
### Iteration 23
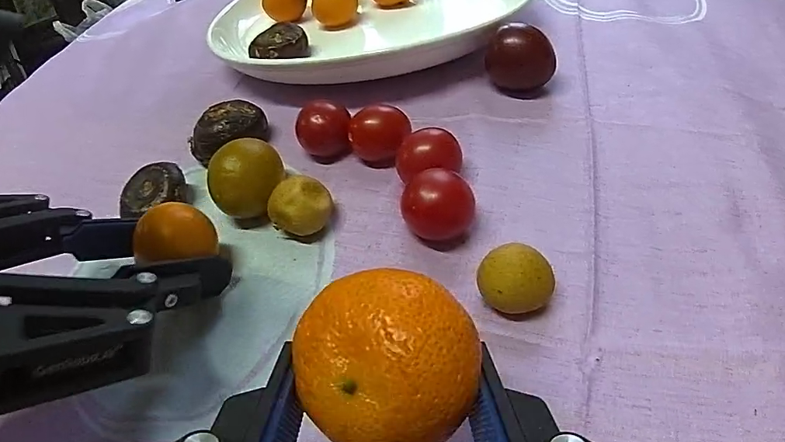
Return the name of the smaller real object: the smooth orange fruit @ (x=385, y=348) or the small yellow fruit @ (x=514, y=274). The small yellow fruit

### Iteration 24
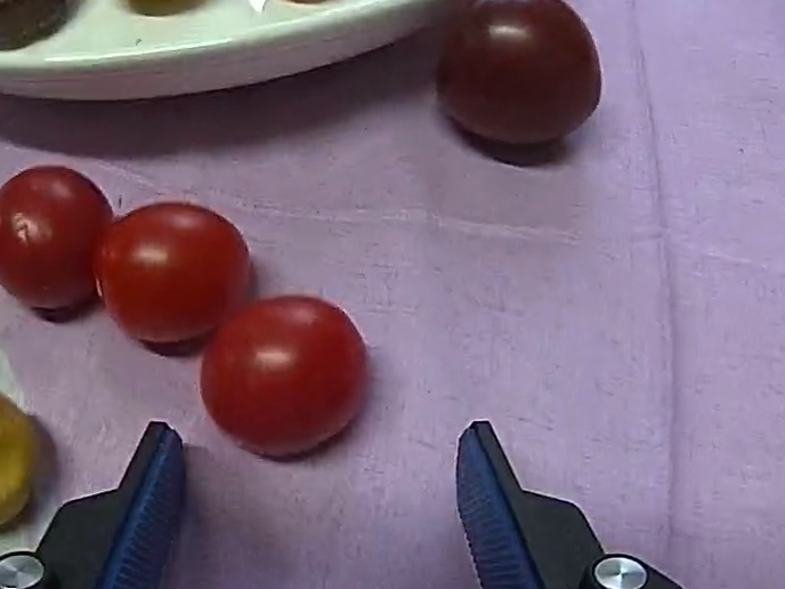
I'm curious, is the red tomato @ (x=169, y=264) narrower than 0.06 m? Yes
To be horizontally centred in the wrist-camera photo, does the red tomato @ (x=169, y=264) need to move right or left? Right
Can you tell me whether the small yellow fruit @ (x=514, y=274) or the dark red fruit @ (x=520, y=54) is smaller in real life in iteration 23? The small yellow fruit
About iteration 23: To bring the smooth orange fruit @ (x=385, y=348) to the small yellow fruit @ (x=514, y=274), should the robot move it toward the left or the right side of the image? Right
